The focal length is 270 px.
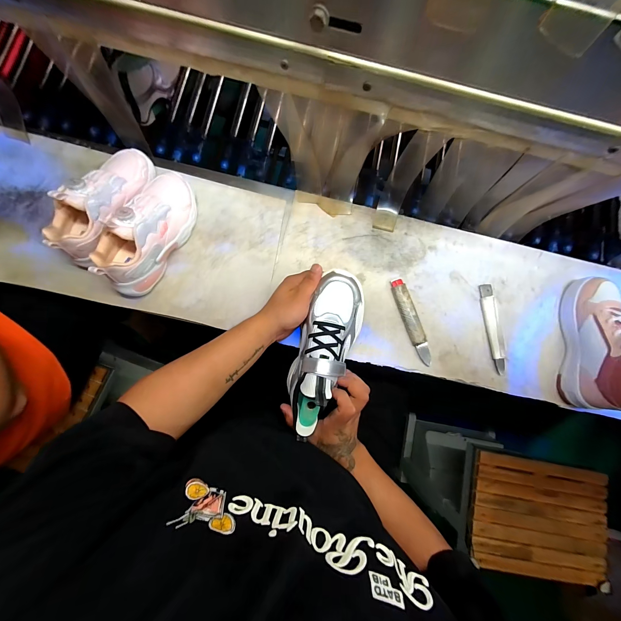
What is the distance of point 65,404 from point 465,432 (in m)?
1.384

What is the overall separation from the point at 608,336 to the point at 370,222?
0.439m

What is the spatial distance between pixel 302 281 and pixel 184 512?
30.2 cm

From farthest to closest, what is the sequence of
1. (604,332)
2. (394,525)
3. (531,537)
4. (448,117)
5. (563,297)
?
(531,537) > (563,297) > (604,332) > (394,525) > (448,117)

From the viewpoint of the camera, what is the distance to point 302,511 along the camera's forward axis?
10.05 inches

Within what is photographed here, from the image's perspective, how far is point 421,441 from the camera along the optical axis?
108.4cm

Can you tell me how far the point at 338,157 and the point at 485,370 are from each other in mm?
458

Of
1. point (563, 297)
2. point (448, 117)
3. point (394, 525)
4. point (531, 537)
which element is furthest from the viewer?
point (531, 537)

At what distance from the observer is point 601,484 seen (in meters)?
0.730

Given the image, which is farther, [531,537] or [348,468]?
[531,537]

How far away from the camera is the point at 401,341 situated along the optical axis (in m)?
0.494

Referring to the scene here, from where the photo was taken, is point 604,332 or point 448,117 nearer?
point 448,117

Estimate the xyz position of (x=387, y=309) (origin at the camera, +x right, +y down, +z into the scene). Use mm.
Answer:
(146, -2, 509)

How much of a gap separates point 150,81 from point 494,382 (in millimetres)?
869

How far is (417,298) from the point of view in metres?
0.512

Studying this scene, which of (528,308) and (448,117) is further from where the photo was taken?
(528,308)

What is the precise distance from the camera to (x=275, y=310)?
40.6 cm

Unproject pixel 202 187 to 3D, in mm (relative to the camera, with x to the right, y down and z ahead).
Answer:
(-206, -236, 515)

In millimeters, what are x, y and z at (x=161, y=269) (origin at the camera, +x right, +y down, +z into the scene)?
(-266, -73, 483)

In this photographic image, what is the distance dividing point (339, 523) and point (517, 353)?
1.469 feet

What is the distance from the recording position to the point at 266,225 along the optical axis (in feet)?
1.683

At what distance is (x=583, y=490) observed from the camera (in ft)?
2.370

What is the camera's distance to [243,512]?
9.17 inches
